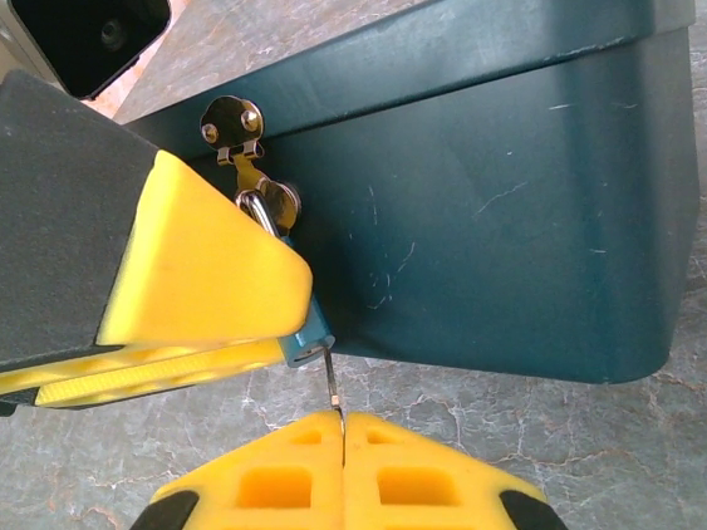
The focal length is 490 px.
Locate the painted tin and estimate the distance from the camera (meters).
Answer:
(505, 195), 0.084 meters

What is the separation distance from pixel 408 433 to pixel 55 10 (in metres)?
0.130

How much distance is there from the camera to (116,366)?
9.0 cm

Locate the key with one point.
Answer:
(332, 383)

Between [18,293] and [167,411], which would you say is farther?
[167,411]

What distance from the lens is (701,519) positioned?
141 mm

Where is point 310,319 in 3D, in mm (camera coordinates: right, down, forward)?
(-9, 12, 104)

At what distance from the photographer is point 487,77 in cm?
7.7

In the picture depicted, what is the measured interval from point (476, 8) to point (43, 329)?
0.081 metres

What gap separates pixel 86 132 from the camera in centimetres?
8.3

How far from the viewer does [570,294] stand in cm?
8.5

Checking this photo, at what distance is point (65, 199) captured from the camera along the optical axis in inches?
3.11

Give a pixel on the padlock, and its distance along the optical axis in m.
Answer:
(313, 335), 0.103 m

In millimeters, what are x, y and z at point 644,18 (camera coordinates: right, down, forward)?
(43, -36, 71)

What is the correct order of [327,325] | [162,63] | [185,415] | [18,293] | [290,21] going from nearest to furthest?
[18,293] < [327,325] < [185,415] < [290,21] < [162,63]

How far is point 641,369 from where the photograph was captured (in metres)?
0.084

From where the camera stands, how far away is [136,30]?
14.5cm

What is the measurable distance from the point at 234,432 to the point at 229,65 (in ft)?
1.242

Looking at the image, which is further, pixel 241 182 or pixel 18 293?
pixel 241 182
